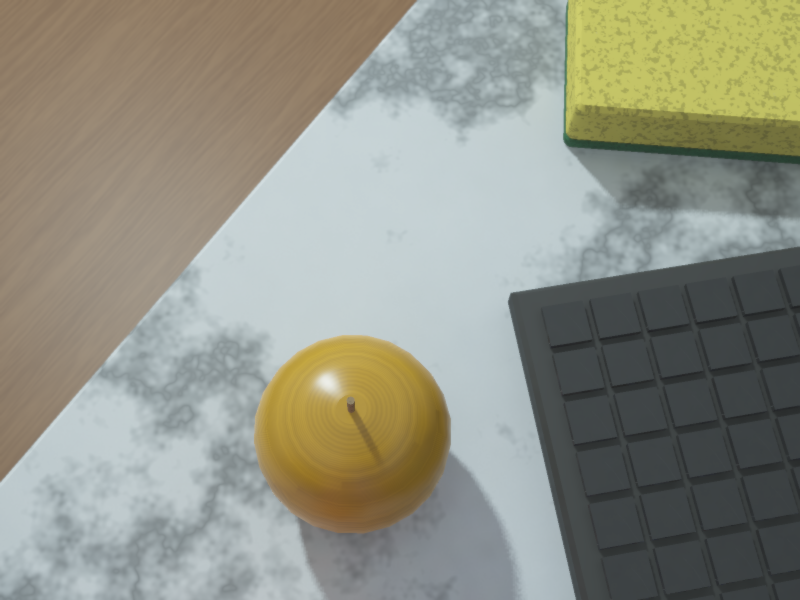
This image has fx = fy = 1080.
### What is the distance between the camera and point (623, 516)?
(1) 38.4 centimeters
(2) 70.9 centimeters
(1)

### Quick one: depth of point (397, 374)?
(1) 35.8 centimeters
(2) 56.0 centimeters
(1)

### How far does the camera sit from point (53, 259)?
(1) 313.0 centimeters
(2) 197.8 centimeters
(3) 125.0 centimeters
(3)

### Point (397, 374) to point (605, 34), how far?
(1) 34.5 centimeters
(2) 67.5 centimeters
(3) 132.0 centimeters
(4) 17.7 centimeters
(4)

